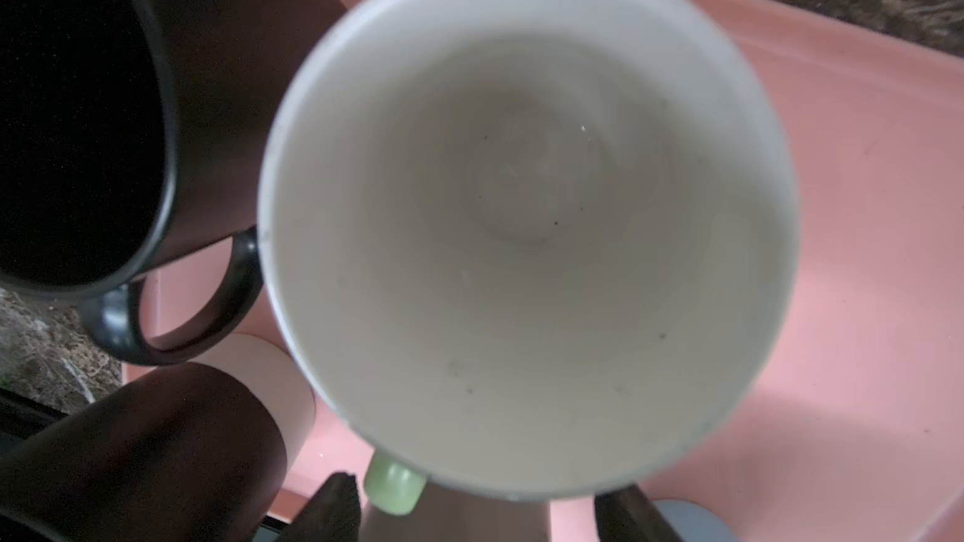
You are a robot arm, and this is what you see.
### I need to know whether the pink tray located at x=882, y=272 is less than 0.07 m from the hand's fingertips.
No.

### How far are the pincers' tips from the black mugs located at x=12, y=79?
Approx. 0.151 m.

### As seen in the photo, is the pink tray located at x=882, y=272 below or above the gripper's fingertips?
Above.

